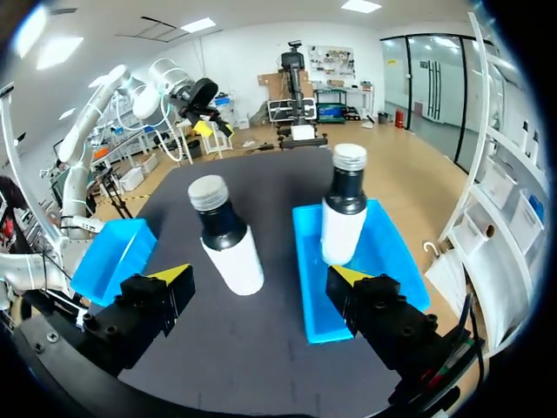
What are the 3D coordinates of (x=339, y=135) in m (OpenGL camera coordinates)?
(1.229, 1.184, -2.857)

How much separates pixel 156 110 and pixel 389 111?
16.605 feet

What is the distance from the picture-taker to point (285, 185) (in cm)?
51.8

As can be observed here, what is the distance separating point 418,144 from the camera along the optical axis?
7.758 ft

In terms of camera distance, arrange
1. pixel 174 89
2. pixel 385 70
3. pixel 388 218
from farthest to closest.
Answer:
1. pixel 385 70
2. pixel 174 89
3. pixel 388 218

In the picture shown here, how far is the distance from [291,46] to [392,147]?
2120mm

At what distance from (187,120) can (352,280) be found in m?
2.441

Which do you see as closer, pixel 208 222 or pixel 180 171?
pixel 208 222

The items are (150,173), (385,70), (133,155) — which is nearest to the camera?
(150,173)

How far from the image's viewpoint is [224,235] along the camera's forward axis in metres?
0.201

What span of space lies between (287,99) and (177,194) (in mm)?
3300

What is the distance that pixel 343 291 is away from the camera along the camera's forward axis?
0.082 meters

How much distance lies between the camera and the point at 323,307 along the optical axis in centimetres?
24.0

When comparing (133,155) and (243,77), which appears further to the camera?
(133,155)

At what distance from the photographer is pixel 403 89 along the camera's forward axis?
269.3cm

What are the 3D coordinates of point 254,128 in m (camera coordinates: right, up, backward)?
(-0.300, 1.627, -3.732)

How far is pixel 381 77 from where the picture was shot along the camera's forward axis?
124.46 inches

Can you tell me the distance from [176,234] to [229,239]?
0.910 feet

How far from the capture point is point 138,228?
0.333 metres

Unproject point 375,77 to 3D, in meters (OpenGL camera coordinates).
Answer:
(2.679, 3.160, -3.214)

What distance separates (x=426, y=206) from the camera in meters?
1.320

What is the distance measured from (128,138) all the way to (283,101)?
298.0cm

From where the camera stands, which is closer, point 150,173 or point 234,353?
point 234,353
